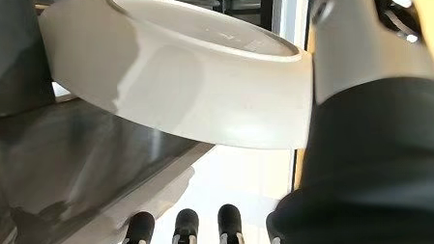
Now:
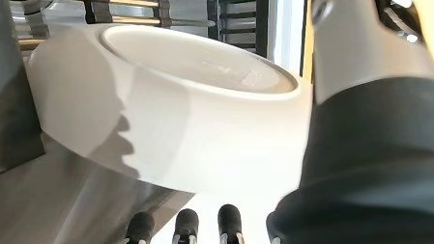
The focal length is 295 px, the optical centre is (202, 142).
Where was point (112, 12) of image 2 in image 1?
out of view
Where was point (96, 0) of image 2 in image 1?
out of view
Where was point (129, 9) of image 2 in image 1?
out of view
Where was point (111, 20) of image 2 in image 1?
out of view
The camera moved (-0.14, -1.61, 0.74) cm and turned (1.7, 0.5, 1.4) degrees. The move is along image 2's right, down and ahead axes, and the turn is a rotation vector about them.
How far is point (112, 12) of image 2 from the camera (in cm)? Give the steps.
Match in image 1: out of view, so can't triangulate
Estimated depth ≈ 23.8 cm
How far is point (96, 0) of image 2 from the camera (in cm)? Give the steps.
Match in image 1: out of view, so can't triangulate
Estimated depth ≈ 21.9 cm
